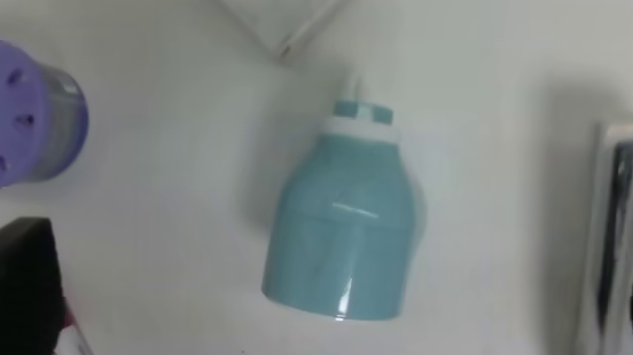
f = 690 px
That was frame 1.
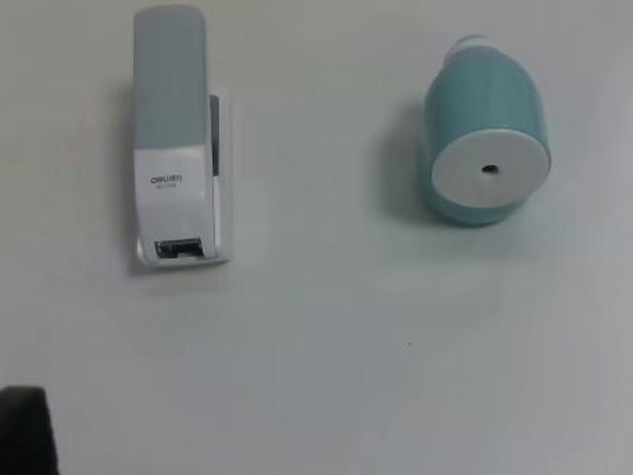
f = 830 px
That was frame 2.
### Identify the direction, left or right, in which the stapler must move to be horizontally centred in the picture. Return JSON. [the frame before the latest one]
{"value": "left"}

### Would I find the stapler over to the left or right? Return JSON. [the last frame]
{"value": "left"}

